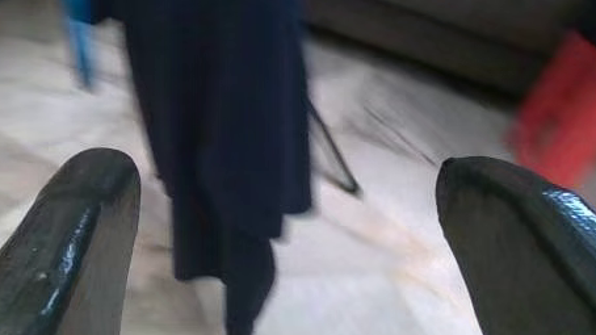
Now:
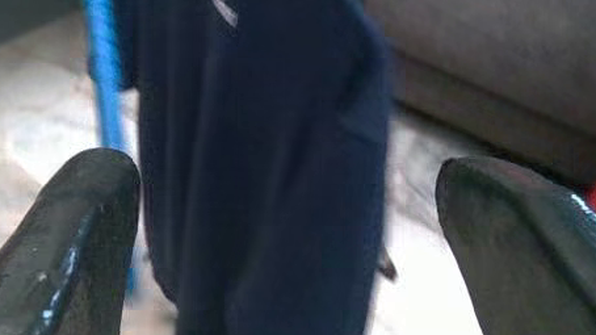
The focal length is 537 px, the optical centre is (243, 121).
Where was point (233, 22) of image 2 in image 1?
out of view
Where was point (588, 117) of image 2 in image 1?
[520, 30]
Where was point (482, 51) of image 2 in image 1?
out of view
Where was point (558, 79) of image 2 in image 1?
out of view
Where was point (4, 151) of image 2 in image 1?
out of view
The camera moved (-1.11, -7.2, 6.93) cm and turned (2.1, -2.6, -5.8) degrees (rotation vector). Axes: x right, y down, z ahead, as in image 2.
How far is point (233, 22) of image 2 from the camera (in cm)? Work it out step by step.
Match in image 1: out of view, so can't triangulate
Depth by eye ≈ 32.6 cm
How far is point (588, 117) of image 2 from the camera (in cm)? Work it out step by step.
Match in image 1: (520, 30)
Lens distortion: small
With the camera's turn undone = (520, 30) rotated by (-2.1, 2.6, 5.8) degrees = (557, 78)
Parallax in y = 78 - 117 = -39 px
Pixels from centre = 78 - 121 = -43 px
Depth = (focal length · move down - pixels from centre · move ahead) / parallax = (537 · (-7.2) - (-43) · 6.93) / (-39) = (-3866.4 - (-297.99)) / (-39) = -3568.41 / (-39) = 91.5 cm
